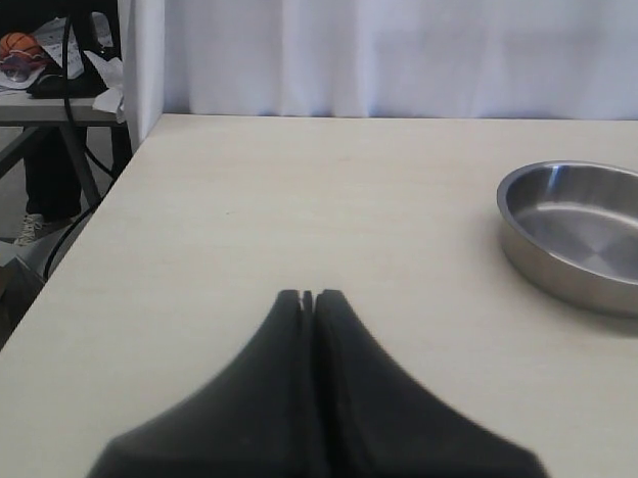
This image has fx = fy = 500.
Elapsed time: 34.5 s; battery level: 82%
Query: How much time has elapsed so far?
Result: 34.5 s
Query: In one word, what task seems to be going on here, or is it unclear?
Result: Unclear
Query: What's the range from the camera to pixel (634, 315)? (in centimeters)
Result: 35.0 centimeters
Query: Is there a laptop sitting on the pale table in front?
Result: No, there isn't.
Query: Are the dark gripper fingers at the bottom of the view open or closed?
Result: The gripper looks closed.
